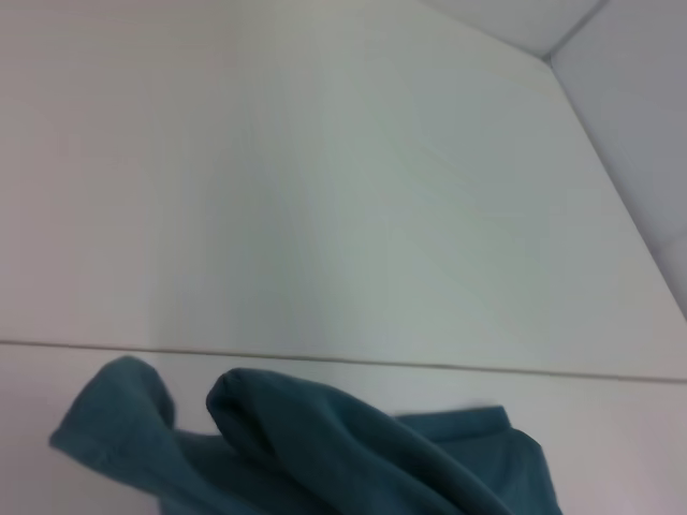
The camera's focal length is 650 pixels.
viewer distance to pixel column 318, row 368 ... 18.6 in.
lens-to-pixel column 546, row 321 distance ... 26.3 in.
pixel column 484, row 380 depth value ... 22.2 in.
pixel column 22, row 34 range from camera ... 19.4 in.
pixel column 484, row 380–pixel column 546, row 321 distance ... 5.6 in.
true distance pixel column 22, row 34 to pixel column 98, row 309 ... 9.2 in.
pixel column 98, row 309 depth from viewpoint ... 15.9 in.
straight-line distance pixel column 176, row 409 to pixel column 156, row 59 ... 12.3 in.
